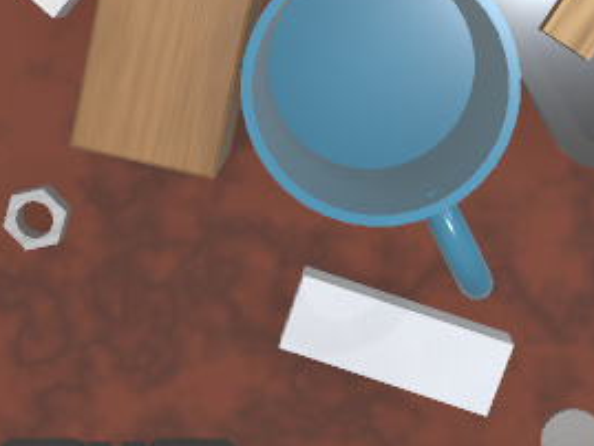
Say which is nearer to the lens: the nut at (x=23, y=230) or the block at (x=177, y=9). the block
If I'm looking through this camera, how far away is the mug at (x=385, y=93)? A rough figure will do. ~44 centimetres
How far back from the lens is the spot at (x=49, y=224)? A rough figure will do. ~46 centimetres
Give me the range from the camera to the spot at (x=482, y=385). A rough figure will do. ~45 centimetres
